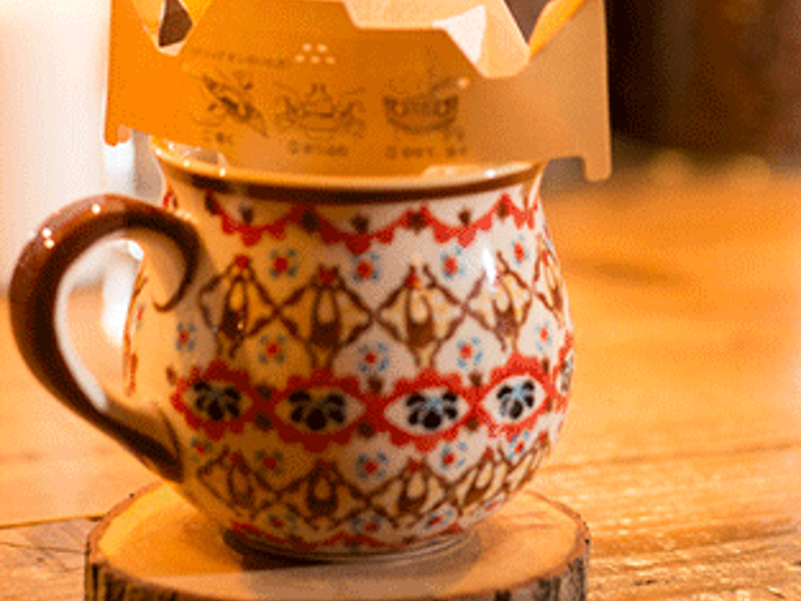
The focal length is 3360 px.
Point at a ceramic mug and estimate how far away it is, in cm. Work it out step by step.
Position in the image: (323, 351)
Opposite edges: (11, 310), (569, 382)
Span in the image = sqrt((569 - 11)**2 + (382 - 310)**2) = 563 px
Real span ~ 11.7 cm
Depth = focal length * real span / span in the image = 3360 * 11.7 / 563 = 69.8 cm
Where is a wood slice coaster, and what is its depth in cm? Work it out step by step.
Position in the image: (333, 599)
Opposite edges: (88, 584), (584, 589)
Span in the image = sqrt((584 - 88)**2 + (589 - 584)**2) = 496 px
Real span ~ 10.5 cm
Depth = focal length * real span / span in the image = 3360 * 10.5 / 496 = 71.1 cm
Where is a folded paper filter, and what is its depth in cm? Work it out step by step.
Position in the image: (359, 75)
Opposite edges: (108, 60), (605, 85)
Span in the image = sqrt((605 - 108)**2 + (85 - 60)**2) = 498 px
Real span ~ 10.4 cm
Depth = focal length * real span / span in the image = 3360 * 10.4 / 498 = 70.2 cm
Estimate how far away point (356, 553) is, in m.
0.712
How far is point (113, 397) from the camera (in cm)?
70.7
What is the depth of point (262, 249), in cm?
69.5
